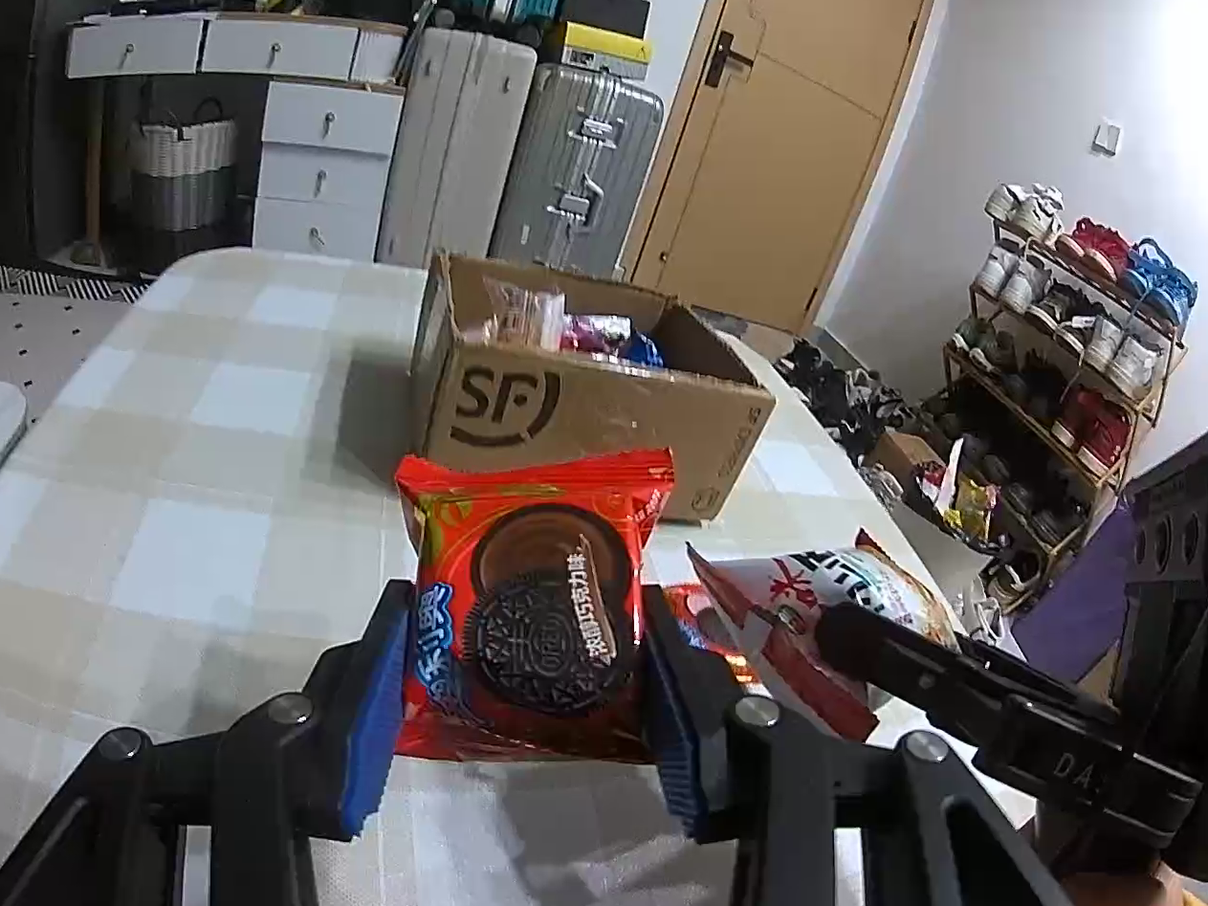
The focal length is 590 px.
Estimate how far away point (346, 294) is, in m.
0.647
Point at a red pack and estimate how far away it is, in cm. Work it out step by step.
Pixel: (527, 624)
Edges: (416, 605), (640, 605)
Apparent span = 640 - 416 = 224 px
True span ~ 4.4 cm
Depth = focal length * true span / apparent span = 590 * 4.4 / 224 = 11.6 cm
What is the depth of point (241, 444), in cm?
40.8
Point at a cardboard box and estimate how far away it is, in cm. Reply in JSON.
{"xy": [490, 408], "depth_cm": 36.4}
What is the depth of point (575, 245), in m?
1.913
